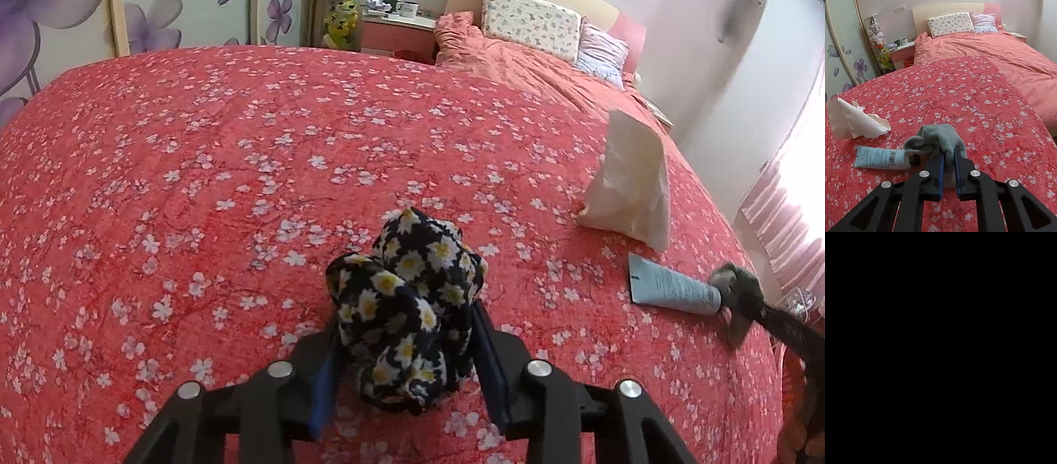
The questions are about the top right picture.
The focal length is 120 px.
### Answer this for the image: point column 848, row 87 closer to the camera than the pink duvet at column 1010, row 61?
No.

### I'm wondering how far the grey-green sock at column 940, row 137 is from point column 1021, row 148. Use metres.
0.110 m.

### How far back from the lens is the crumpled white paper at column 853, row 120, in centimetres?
15.5 cm.

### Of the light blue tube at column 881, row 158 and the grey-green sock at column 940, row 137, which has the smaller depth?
The grey-green sock.

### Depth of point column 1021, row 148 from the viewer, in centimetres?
13.4 cm.

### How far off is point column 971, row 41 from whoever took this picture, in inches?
49.1 in.

